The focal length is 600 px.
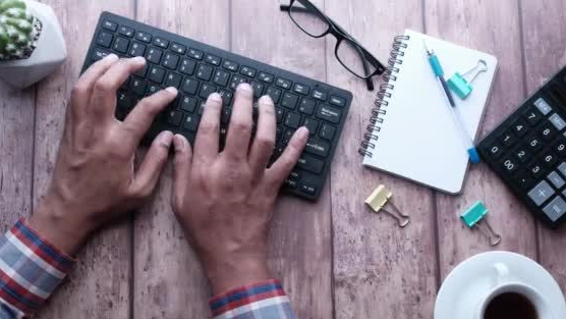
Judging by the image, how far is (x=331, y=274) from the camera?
83 centimetres

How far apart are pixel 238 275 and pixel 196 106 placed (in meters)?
0.24

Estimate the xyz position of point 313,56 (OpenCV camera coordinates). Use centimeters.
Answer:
(4, -15, 88)

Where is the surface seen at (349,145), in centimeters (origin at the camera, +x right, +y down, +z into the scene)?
(10, -2, 86)

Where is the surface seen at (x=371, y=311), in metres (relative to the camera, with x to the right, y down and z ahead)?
(0.12, 0.21, 0.83)

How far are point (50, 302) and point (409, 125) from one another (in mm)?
557

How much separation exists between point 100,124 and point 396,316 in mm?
479

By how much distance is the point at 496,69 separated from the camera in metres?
0.87

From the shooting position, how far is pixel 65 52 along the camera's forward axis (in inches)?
33.0

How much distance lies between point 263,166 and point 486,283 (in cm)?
33

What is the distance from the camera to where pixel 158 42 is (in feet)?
2.76

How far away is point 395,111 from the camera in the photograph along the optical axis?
0.86 metres

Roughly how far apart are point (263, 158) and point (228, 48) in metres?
0.19

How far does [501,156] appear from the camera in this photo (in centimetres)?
83

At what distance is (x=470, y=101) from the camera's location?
33.9 inches

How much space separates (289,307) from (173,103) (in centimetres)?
32

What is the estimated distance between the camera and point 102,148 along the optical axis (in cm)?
80

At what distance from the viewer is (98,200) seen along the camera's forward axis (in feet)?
2.61
